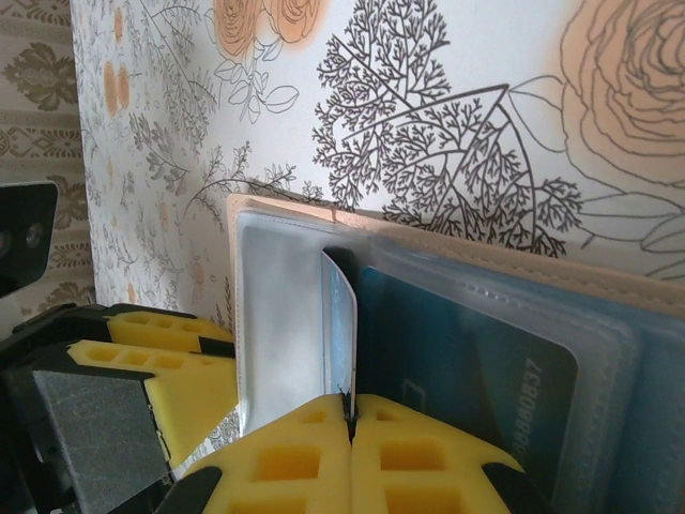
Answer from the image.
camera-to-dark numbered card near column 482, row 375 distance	8 cm
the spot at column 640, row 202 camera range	7 cm
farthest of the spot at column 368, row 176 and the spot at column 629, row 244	the spot at column 368, row 176
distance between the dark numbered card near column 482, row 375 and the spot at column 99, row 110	39 cm
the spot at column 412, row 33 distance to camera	9 cm
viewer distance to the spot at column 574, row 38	7 cm
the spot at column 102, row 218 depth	41 cm
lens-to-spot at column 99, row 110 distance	35 cm
